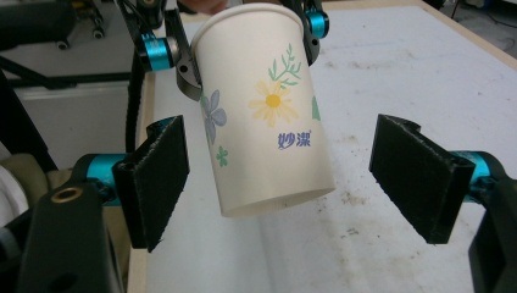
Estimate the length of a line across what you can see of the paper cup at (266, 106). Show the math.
Real size ≈ 5.0 cm
Opposite edges: (204, 119), (315, 96)
Apparent size = √((315 − 204)² + (119 − 96)²) = 113 px
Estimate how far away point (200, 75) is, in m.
0.123
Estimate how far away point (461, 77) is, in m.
0.367
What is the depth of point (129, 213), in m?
0.067
